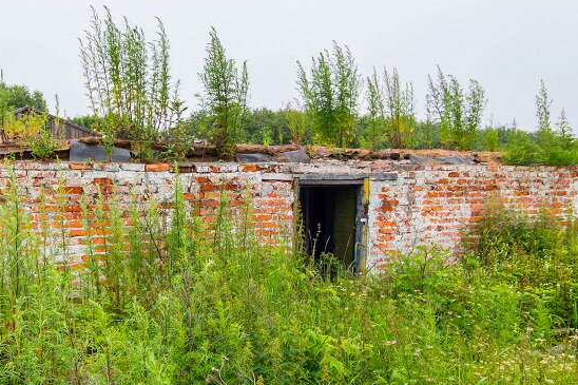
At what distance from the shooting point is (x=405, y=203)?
713cm

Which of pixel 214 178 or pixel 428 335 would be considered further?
pixel 214 178

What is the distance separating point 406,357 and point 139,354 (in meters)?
1.94

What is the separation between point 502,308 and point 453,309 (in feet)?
1.85

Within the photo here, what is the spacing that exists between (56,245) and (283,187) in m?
2.96

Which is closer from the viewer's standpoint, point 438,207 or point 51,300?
point 51,300

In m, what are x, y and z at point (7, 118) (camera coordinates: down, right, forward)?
(-0.97, -3.71, 5.76)

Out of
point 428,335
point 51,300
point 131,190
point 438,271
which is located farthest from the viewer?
point 438,271

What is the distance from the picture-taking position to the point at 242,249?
15.5 feet

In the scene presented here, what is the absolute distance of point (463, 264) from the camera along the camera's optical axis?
743 centimetres

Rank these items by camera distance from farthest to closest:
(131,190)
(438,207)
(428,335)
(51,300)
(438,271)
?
1. (438,207)
2. (438,271)
3. (131,190)
4. (428,335)
5. (51,300)

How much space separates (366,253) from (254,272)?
2879 mm

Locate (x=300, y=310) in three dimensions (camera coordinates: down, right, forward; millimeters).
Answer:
(969, 87, 3675)

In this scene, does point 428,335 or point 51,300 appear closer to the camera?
point 51,300

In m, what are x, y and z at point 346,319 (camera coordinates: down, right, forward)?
(1.15, 0.51, 4.07)

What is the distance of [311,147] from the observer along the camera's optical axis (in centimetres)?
706

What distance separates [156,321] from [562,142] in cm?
864

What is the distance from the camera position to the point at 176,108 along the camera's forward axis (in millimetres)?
5739

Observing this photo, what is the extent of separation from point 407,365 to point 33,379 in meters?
2.33

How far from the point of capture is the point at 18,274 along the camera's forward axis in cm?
319

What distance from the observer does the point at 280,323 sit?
3.12m

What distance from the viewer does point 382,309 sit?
433 centimetres

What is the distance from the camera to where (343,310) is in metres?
4.16
